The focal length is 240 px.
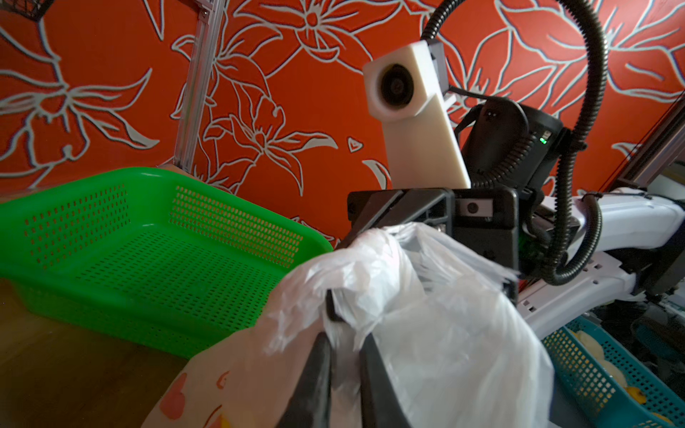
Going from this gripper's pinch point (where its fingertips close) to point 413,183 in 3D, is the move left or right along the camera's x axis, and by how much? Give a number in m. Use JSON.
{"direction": "right", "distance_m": 0.044}

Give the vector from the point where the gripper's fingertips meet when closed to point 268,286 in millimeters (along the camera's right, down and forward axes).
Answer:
(-143, 87, 345)

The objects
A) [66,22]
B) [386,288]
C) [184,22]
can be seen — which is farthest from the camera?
[184,22]

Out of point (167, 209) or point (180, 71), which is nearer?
point (167, 209)

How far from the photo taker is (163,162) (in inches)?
25.61

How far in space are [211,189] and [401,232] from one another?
0.43 m

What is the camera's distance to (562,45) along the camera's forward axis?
0.48 meters

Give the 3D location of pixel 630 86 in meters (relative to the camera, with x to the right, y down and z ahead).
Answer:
(0.564, -0.224, 0.474)

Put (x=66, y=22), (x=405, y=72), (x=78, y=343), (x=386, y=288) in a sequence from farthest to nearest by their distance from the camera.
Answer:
(x=66, y=22) > (x=78, y=343) > (x=405, y=72) > (x=386, y=288)

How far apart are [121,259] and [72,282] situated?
162 millimetres

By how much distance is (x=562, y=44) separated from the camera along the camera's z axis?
0.48 metres

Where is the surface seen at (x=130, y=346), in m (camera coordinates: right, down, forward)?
(-0.253, 0.153, 0.280)

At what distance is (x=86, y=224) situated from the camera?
334 millimetres

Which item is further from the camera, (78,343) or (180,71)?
(180,71)

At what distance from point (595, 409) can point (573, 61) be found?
67.5 cm

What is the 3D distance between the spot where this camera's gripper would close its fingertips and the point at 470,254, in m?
0.07

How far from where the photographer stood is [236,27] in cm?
58.2

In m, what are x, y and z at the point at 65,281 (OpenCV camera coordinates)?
(-0.258, 0.064, 0.219)

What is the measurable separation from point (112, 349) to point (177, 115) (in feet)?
1.81

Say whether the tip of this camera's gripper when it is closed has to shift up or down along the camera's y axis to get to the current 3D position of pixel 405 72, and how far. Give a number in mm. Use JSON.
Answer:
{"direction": "up", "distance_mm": 120}

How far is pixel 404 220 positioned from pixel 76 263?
0.45m

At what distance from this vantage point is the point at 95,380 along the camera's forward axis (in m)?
0.24

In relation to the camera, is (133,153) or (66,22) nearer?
(66,22)

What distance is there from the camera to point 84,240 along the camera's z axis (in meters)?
0.33

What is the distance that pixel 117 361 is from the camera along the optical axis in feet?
0.87

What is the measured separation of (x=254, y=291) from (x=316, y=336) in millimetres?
374

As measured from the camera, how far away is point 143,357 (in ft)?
0.91
